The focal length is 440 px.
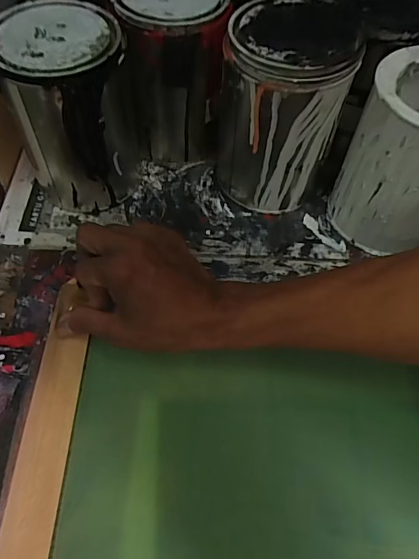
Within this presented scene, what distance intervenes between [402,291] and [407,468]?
5.57 inches

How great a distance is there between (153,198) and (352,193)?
0.637 ft

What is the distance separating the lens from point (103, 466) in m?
0.311

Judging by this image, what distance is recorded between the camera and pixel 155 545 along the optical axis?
28.8 centimetres

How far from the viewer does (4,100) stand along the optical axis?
1.194 ft

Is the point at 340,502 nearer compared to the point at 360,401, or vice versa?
the point at 340,502

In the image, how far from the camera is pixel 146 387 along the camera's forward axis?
34.4cm

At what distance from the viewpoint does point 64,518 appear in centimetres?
29.1

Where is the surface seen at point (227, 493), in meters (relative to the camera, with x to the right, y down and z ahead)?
(0.013, 0.154, 0.310)

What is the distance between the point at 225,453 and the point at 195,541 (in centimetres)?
6.2

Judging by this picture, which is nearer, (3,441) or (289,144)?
(3,441)

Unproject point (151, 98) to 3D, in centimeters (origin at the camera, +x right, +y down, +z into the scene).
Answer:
(-5.5, -17.1, 41.6)

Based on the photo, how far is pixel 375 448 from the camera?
33.1cm

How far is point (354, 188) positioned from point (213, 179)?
15.1 centimetres

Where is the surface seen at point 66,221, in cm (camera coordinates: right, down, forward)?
(-14.3, -5.7, 43.1)

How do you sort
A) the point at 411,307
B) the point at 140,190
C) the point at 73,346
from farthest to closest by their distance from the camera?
1. the point at 140,190
2. the point at 73,346
3. the point at 411,307

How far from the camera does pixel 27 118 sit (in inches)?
14.07

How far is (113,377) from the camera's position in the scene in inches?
13.59

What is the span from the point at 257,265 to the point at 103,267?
137 mm

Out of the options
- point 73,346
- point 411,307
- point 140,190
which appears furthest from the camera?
point 140,190

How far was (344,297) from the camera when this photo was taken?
0.295 m

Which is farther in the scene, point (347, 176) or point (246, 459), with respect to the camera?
point (347, 176)

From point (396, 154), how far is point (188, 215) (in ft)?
0.644
